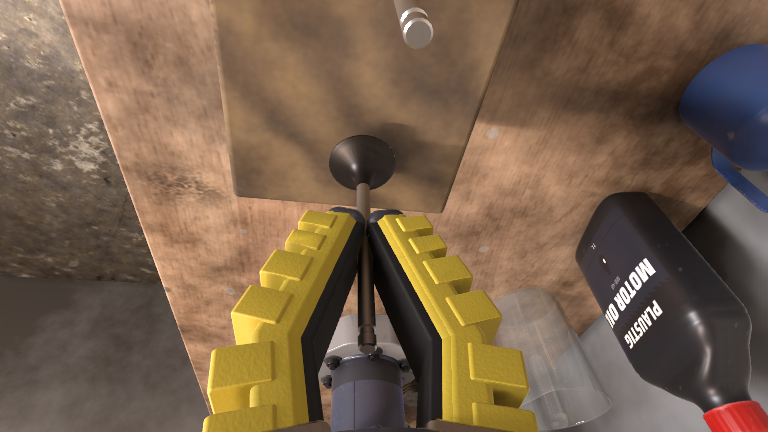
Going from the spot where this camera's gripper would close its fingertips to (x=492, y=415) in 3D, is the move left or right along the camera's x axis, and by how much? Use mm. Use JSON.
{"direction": "right", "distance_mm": 26}

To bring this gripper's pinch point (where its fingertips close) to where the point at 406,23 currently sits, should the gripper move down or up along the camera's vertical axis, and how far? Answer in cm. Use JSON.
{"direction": "up", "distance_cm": 4.6}

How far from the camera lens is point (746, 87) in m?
0.288

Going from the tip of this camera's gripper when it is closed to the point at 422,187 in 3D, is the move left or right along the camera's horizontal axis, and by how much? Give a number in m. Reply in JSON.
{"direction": "right", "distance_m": 0.025}

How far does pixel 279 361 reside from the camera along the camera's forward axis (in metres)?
0.078

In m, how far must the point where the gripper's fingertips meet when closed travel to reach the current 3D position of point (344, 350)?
0.441

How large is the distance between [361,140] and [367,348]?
0.274ft

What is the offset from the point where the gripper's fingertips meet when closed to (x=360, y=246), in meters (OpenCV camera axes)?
(-0.002, -0.005, 0.004)

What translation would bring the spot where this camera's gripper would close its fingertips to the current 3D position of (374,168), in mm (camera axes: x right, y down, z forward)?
(2, -34, 36)

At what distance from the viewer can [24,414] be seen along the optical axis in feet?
4.553

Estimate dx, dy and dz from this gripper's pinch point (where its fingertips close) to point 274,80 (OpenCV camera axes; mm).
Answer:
(-38, -69, 33)

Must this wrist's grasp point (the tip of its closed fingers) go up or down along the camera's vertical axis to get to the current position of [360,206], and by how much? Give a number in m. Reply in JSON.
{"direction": "up", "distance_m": 0.018}

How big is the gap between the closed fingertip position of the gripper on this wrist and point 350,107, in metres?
0.075

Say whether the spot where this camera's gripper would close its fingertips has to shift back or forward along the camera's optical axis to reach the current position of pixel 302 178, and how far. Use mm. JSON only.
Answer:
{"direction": "forward", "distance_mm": 67}

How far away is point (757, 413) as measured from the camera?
11.23 inches

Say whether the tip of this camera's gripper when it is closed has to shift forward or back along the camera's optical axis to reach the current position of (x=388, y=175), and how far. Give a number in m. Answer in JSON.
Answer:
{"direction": "forward", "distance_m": 0.044}

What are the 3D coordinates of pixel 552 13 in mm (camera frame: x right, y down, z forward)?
(126, -151, 289)

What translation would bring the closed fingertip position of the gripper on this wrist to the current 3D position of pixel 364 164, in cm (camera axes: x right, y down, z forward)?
(-0.2, -3.5, 3.4)

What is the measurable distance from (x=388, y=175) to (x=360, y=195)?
0.025m
